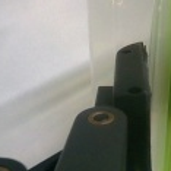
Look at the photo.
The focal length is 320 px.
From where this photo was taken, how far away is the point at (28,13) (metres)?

0.197 metres.

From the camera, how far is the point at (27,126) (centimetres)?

16.8 centimetres.

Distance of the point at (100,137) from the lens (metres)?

0.068 metres.

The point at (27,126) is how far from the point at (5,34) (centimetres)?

5.3 centimetres.

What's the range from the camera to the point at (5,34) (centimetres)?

18.3 centimetres.

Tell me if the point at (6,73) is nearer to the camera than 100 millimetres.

No.

